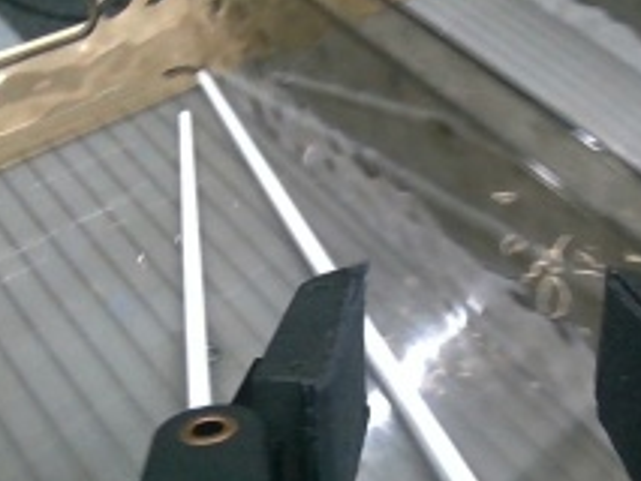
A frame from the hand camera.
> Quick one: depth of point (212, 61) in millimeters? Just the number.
295
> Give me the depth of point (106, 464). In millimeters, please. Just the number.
193
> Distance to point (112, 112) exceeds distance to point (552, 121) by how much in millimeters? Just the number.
111
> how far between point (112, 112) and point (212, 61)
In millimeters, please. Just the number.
47
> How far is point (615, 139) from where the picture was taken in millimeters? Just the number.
280
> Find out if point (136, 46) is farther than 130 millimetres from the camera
yes
